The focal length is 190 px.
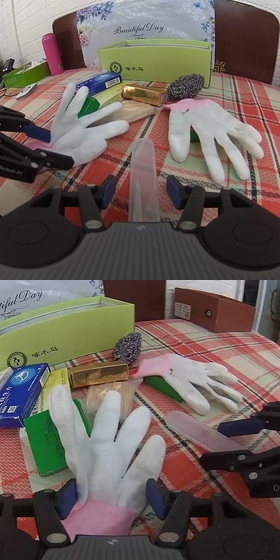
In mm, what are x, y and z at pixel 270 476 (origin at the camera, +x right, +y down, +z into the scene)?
(92, 36, 105)

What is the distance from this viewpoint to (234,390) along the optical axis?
10.64 inches

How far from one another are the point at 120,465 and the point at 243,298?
1029 millimetres

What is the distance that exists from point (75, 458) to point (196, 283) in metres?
0.739

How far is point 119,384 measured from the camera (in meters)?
0.259

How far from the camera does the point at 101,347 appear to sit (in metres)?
0.341

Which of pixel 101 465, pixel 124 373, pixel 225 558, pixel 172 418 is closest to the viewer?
pixel 225 558

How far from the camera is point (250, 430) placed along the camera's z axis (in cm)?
18.8

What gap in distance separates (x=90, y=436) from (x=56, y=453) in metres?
0.035

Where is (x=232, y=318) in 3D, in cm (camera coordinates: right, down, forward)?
(30.6, -32.6, 49.5)

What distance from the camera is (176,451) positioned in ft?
0.647

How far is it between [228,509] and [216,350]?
1.365 ft

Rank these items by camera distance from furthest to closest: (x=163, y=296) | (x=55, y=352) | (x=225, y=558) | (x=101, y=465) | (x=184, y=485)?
1. (x=163, y=296)
2. (x=55, y=352)
3. (x=184, y=485)
4. (x=101, y=465)
5. (x=225, y=558)

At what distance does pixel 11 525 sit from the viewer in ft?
0.178

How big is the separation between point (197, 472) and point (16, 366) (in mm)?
313

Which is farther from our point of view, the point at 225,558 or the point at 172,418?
the point at 172,418

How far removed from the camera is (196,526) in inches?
5.53

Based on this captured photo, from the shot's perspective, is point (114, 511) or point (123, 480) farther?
point (123, 480)

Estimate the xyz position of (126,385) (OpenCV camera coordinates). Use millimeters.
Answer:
(-18, -48, 257)

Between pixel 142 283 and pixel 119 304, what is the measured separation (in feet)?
0.604

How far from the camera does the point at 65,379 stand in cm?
24.5

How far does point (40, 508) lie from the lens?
0.071 meters
